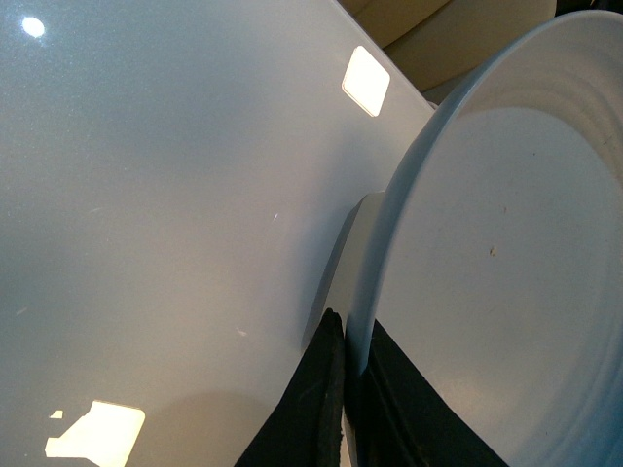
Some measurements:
Please tell me the depth of the point at 466,297 as seen from the camera. (Unit: centimetres) Answer in a sentence. The photo places the point at 466,297 at a depth of 14 cm.
From the camera, how far is the pale blue-grey plate @ 506,262? (Unit: centimetres) Answer in a sentence. Looking through the camera, the pale blue-grey plate @ 506,262 is about 15 cm away.
I'm wondering how far the pale blue-grey plate @ 506,262 is from the point at 500,382. (Unit: centimetres) Answer in a sentence. Taking depth into account, the point at 500,382 and the pale blue-grey plate @ 506,262 are 5 cm apart.
Give the 3D distance separating the point at 240,299 and the point at 289,121. (Unit: centimetres) Answer in a sentence. The 3D distance between the point at 240,299 and the point at 289,121 comes to 22 cm.
Give me the range from the camera to the point at 240,299. (Unit: centimetres) Answer in a sentence. The photo places the point at 240,299 at a depth of 42 cm.
Which is the more faraway one, the point at 604,405 or the point at 505,296? Answer in a sentence. Of the point at 604,405 and the point at 505,296, the one sitting further away is the point at 604,405.
Tell me the distance from the viewpoint to the point at 130,146. (Unit: centimetres) Answer in a sentence. The photo places the point at 130,146 at a depth of 36 cm.
